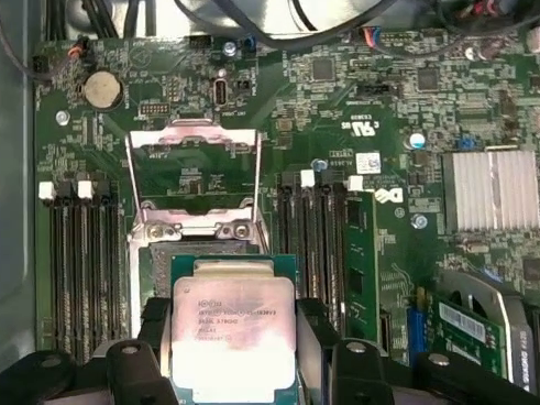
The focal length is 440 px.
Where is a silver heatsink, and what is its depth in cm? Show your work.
Location: (492, 190)
Edges: (445, 194), (538, 189)
Size in the image = √((538 - 445)² + (194 - 189)²) = 93 px
True size ≈ 4.6 cm
Distance from the camera = focal length · true size / size in the image = 440 · 4.6 / 93 = 21.8 cm
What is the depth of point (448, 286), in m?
0.205
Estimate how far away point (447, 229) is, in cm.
23.6
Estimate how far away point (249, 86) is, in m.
0.239
